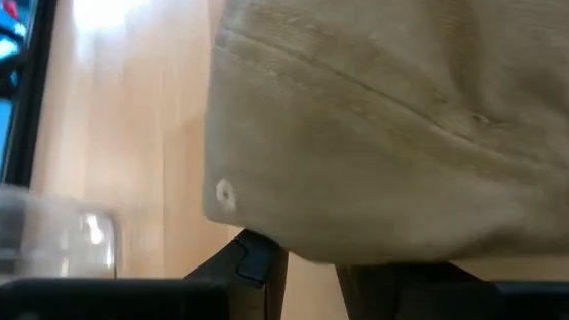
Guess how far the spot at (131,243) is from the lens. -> Its depth is about 205 mm.
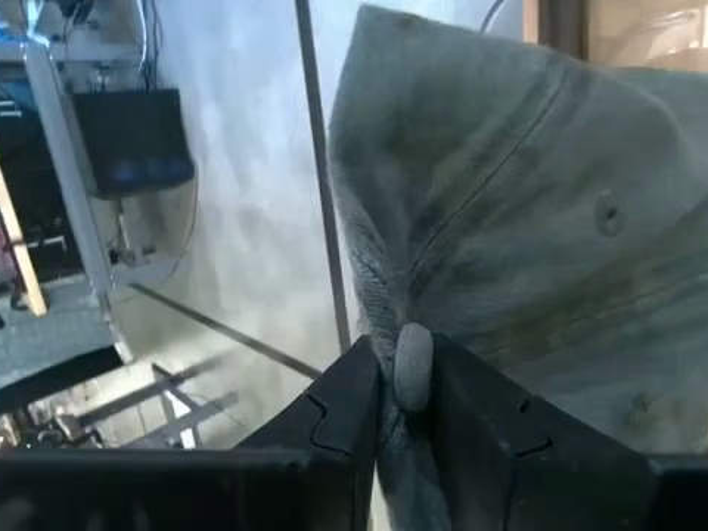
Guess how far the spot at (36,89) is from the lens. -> Its depth is about 2219 mm.
